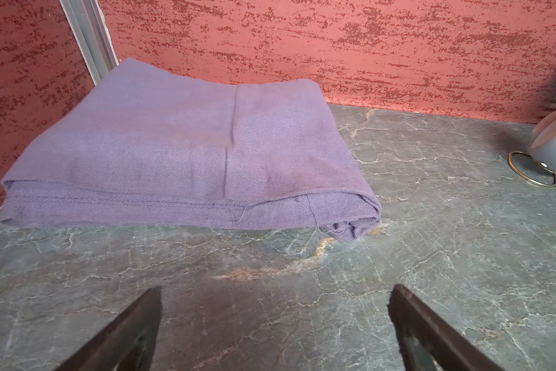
The estimated depth of the trousers from the camera is 9.1 in.
Along its longest axis, the trousers measures 12.9 in.
